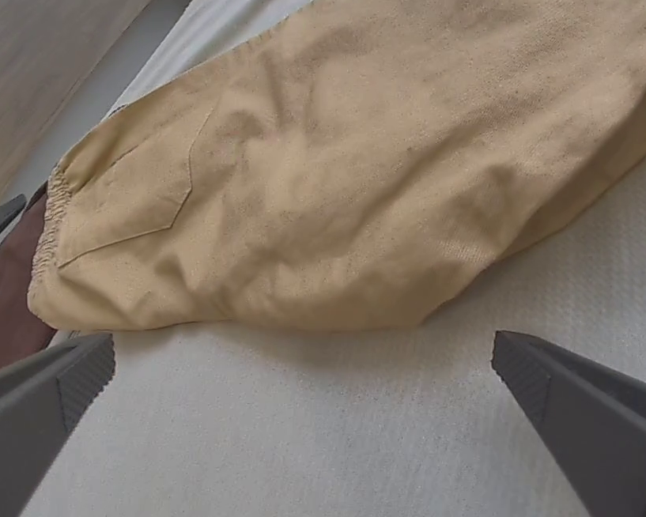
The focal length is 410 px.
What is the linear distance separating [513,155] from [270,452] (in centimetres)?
13.1

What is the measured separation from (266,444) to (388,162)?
0.113m

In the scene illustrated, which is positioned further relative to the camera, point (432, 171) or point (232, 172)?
point (232, 172)

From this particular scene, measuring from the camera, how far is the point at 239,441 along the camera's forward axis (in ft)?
0.543

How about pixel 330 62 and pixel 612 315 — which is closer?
pixel 612 315

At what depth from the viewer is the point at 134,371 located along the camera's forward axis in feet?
0.800

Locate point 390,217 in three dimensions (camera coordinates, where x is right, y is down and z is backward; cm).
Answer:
(2.0, -1.2, -12.4)

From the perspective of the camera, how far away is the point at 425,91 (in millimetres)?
140

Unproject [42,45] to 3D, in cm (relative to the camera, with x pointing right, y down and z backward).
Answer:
(-65.6, -45.0, -72.9)

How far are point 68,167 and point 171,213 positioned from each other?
20.3cm

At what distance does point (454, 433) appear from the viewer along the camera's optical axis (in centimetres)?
11.4

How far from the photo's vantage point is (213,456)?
0.171m

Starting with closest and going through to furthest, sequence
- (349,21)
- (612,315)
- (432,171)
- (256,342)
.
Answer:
(612,315)
(432,171)
(256,342)
(349,21)

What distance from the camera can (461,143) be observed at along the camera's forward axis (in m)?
0.116

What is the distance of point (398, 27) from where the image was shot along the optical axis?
0.180m

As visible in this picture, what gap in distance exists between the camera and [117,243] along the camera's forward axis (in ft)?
0.853

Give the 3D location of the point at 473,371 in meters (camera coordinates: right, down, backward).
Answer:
(0.043, 0.034, -0.118)

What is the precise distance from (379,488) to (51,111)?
0.976m

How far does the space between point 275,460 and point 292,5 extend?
0.385 metres

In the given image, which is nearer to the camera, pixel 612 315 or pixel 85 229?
pixel 612 315

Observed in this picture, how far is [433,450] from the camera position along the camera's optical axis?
116mm

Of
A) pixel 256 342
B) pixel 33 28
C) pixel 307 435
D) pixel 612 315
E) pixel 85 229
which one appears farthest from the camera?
pixel 33 28

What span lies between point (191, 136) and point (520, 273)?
21.2 cm
